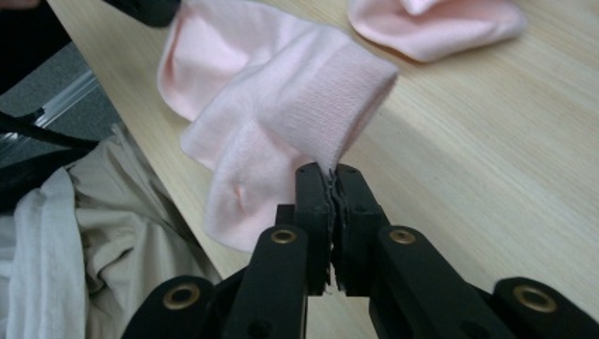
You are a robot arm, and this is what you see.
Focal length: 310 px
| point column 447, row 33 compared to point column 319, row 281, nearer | Point column 319, row 281. |
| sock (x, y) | column 283, row 91 |
